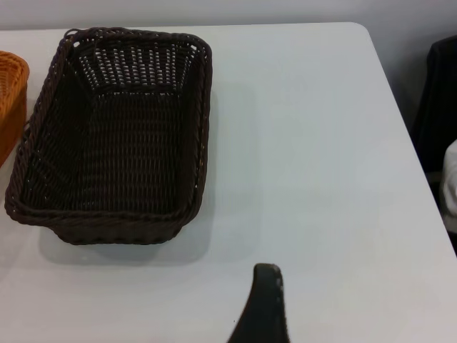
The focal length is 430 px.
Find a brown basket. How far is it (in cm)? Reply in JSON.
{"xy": [110, 169], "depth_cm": 57.5}
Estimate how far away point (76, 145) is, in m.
0.59
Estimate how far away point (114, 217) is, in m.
0.44
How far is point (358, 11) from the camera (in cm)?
78.9
